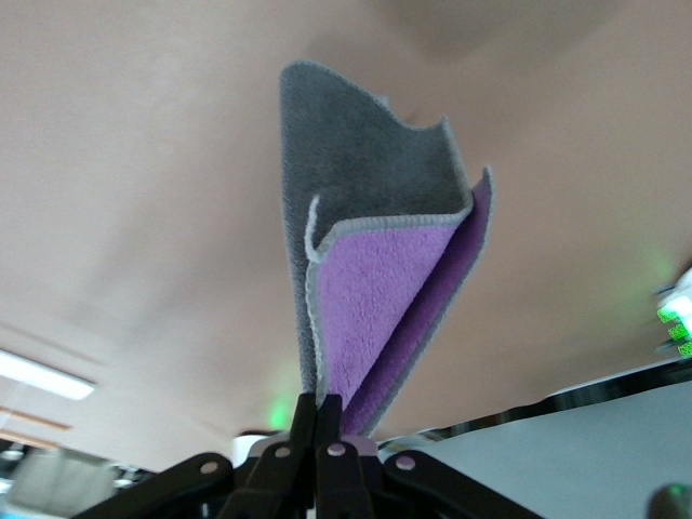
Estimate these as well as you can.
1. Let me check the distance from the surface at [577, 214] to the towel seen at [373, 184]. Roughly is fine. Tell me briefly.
It's about 33 centimetres.
